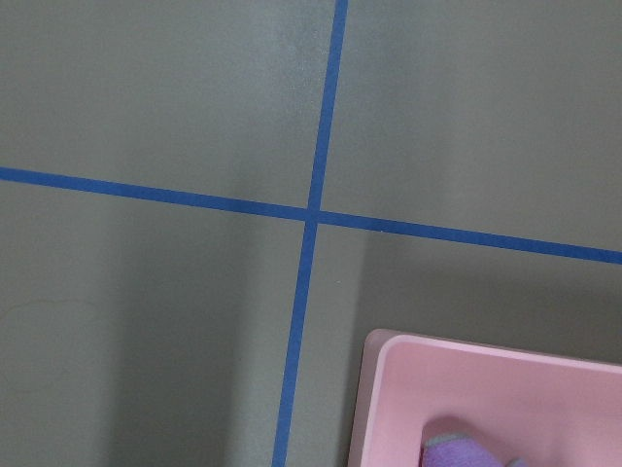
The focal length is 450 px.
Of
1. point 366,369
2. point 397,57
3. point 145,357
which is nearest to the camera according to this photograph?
point 366,369

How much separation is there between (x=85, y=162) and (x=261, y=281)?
169mm

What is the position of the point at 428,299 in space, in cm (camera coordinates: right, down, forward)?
(9.2, 5.3, 35.6)

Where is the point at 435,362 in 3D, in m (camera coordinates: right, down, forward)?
(0.096, 0.101, 0.350)

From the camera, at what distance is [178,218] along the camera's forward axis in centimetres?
35.5

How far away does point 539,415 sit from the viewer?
349 mm

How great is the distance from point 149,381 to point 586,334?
346 millimetres

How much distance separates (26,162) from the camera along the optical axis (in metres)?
0.354

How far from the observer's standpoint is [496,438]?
1.139ft

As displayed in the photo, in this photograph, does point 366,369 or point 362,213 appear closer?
point 366,369

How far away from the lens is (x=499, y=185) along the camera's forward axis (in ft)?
1.199

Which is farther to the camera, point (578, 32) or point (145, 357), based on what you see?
point (578, 32)

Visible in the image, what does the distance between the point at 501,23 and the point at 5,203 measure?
42.8 cm

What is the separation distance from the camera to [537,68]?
374 mm

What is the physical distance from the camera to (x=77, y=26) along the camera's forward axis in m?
0.364

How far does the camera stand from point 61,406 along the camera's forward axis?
0.341 meters

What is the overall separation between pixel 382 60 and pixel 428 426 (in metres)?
0.294

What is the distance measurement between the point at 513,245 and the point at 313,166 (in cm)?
17.3

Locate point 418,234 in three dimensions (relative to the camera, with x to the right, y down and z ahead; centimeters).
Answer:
(8.5, 0.2, 36.0)

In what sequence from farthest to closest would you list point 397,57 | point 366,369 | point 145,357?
1. point 397,57
2. point 145,357
3. point 366,369

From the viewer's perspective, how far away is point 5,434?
338mm

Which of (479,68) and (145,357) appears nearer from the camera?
(145,357)

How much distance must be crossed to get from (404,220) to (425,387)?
0.131 m
